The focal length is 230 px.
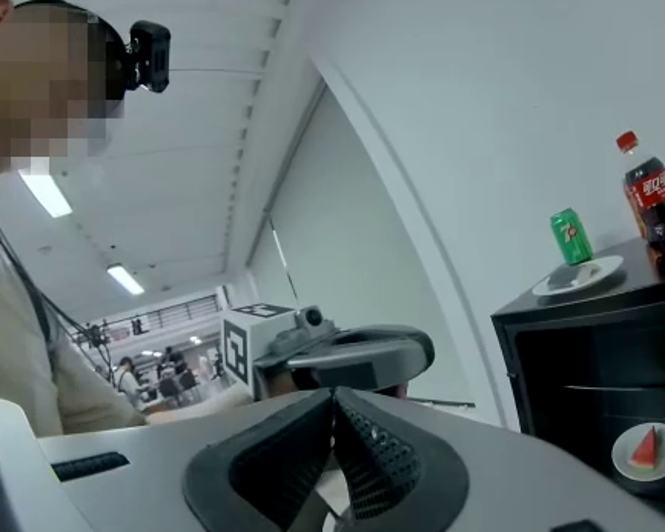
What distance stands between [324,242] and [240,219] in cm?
161.3

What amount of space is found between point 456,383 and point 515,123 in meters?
1.11

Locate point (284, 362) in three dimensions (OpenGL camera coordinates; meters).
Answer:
(-0.038, -0.076, -0.171)

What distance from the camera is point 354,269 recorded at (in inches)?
59.66

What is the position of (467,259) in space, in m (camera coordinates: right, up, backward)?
(0.450, 0.027, -0.710)

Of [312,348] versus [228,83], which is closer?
[312,348]

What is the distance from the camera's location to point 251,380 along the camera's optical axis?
16.7 cm

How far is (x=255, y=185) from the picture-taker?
229.0cm

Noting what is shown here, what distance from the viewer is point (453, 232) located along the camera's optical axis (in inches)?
28.91

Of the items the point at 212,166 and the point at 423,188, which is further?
the point at 212,166

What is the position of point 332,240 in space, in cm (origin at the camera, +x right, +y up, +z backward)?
(0.1, 18.3, -165.8)

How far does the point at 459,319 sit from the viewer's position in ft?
2.45

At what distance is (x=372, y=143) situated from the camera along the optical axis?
3.035 ft

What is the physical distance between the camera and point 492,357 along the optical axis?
2.210 ft

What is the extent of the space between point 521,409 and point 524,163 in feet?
1.97

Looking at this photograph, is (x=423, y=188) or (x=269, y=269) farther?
(x=269, y=269)

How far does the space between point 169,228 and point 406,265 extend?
2913mm

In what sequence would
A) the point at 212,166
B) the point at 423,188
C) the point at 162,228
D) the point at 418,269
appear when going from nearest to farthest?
the point at 423,188, the point at 418,269, the point at 212,166, the point at 162,228

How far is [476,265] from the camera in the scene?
68.5 cm

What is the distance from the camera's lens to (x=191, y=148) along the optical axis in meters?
1.78

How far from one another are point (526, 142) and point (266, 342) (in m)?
0.76

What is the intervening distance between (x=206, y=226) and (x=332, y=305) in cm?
225.8

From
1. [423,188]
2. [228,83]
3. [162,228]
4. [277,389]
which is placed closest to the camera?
[277,389]
